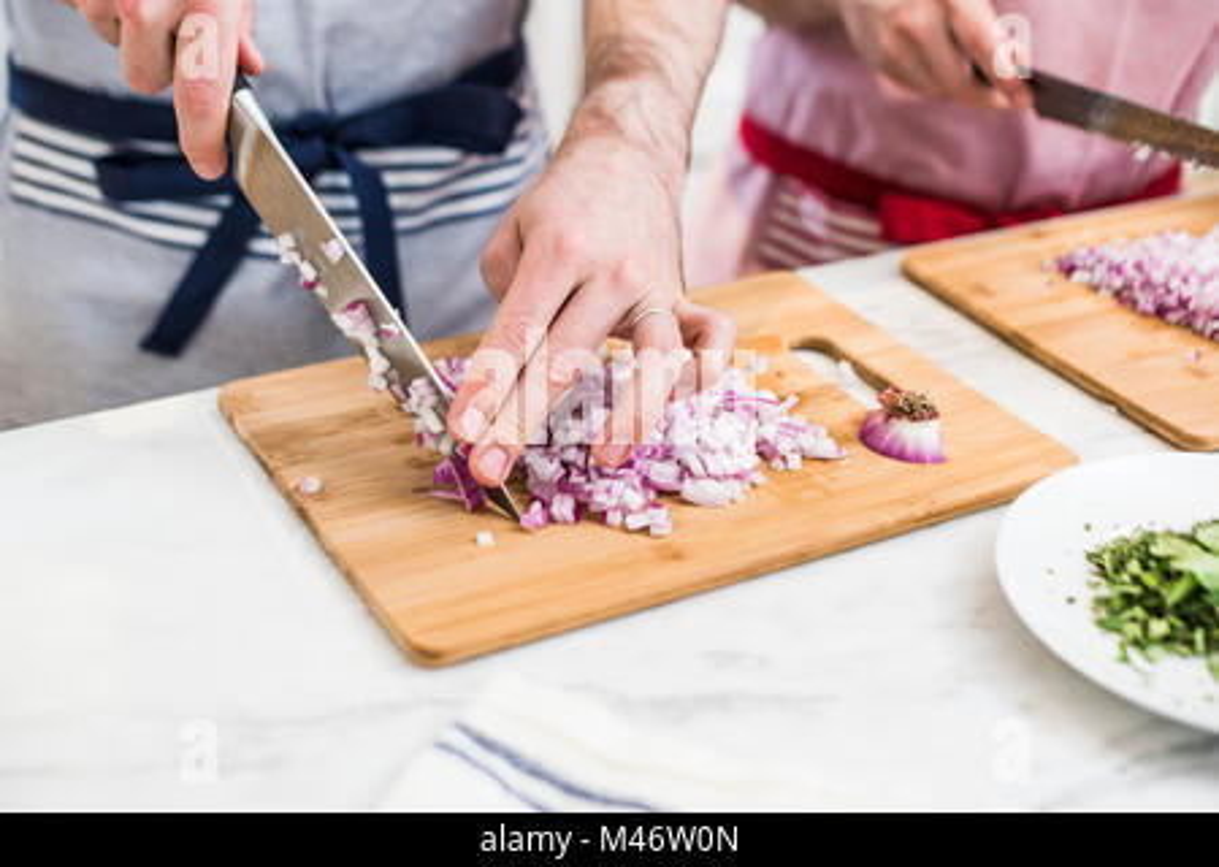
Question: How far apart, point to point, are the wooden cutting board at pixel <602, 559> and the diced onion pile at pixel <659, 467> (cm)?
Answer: 6.0 cm

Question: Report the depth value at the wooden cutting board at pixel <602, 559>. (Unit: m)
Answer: 0.758 m

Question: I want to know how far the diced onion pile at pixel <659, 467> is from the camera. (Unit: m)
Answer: 0.798 m

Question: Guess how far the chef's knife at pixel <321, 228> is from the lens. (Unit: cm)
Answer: 78.7 cm

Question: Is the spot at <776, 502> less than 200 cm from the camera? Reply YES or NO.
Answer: YES

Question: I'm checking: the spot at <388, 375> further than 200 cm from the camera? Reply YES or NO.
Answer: NO

